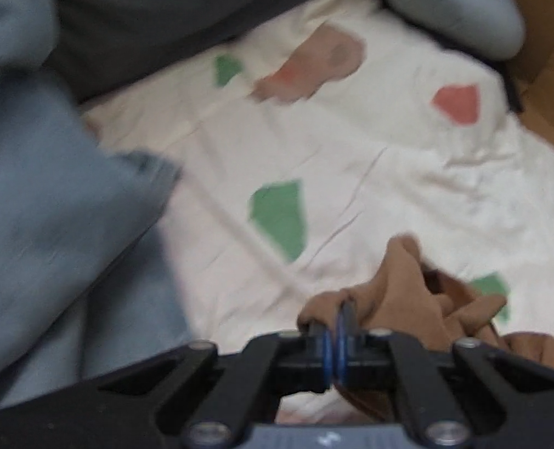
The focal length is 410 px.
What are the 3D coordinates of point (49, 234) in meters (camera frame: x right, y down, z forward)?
(-0.155, 0.007, 0.243)

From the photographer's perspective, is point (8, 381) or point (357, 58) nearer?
point (8, 381)

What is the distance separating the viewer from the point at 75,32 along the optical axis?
341 mm

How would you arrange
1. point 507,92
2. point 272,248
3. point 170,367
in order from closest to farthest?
1. point 170,367
2. point 272,248
3. point 507,92

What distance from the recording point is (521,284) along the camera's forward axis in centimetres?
34.7

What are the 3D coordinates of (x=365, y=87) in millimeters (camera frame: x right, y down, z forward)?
(97, -157, 434)

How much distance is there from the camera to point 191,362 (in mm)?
84

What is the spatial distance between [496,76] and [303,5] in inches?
10.76

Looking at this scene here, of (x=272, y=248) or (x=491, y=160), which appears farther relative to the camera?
(x=491, y=160)

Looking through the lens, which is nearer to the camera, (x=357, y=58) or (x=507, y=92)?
(x=357, y=58)

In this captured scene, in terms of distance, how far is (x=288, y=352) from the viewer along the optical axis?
0.324 ft

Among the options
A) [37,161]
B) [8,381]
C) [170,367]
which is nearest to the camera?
[170,367]

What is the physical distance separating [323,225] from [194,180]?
0.12 metres

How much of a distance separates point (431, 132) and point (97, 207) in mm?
352

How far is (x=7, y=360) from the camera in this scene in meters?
0.21

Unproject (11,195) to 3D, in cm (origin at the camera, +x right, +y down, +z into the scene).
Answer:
(-18.9, -1.9, 24.2)

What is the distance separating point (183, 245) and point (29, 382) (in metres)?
0.17

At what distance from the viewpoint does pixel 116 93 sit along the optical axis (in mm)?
428

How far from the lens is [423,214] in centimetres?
37.8

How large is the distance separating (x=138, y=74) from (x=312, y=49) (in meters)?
0.21

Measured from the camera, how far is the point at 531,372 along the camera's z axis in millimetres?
69

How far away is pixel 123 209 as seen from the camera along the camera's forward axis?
0.27 m

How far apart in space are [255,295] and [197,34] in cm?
31.8
